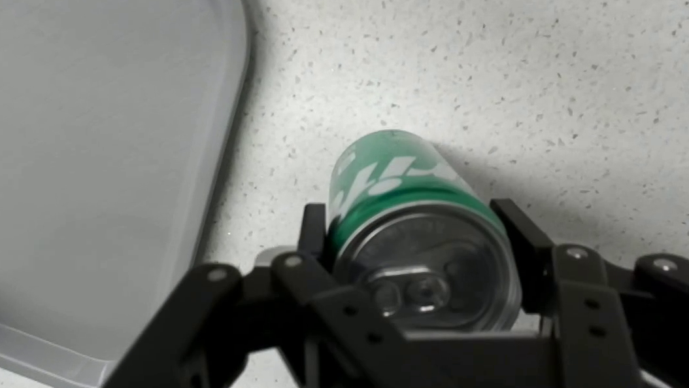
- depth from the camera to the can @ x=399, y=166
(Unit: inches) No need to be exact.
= 6
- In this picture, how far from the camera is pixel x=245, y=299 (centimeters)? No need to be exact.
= 11
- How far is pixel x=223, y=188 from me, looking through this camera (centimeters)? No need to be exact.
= 27
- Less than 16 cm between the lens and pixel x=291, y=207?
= no
